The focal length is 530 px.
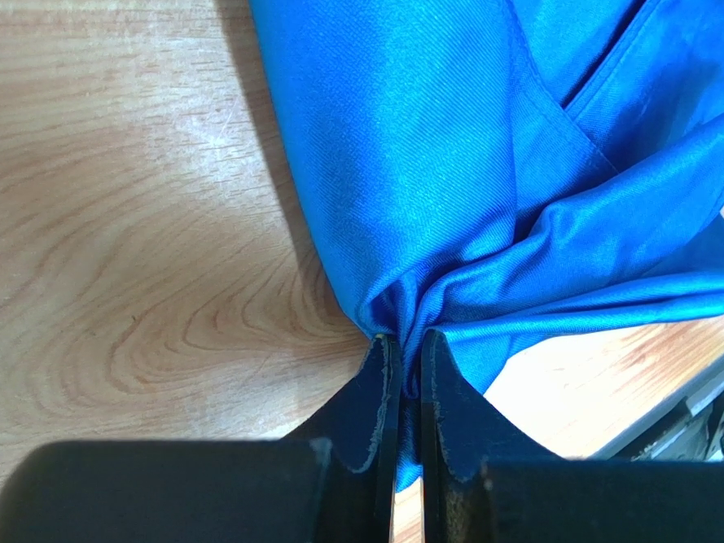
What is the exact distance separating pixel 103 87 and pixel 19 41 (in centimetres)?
1.3

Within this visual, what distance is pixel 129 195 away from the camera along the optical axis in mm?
105

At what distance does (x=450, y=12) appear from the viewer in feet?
0.37

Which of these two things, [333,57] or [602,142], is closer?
[333,57]

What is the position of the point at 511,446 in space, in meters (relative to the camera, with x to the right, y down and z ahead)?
(0.022, 0.026, 0.076)

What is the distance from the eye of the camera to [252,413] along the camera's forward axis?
14.2cm

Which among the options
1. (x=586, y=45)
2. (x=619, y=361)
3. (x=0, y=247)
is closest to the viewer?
(x=0, y=247)

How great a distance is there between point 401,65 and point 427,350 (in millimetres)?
63

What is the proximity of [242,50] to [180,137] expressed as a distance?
2.1 centimetres

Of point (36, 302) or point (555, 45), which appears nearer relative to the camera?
point (36, 302)

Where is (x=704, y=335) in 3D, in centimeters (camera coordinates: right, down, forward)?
(23.1, 4.3, 33.4)

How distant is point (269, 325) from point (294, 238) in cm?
2.3

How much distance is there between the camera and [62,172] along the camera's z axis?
0.10 meters

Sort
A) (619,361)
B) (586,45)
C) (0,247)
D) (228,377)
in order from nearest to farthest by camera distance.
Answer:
(0,247), (228,377), (586,45), (619,361)

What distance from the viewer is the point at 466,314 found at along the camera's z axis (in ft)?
0.52

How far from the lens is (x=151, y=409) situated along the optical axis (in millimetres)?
125

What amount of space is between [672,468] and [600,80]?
164 mm

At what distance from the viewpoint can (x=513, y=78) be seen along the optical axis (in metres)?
0.14

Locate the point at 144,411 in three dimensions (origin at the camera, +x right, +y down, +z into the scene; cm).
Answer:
(-4.9, 3.2, 12.4)

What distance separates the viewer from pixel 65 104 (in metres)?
0.09

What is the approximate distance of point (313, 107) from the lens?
0.11 meters

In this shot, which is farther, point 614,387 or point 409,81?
point 614,387
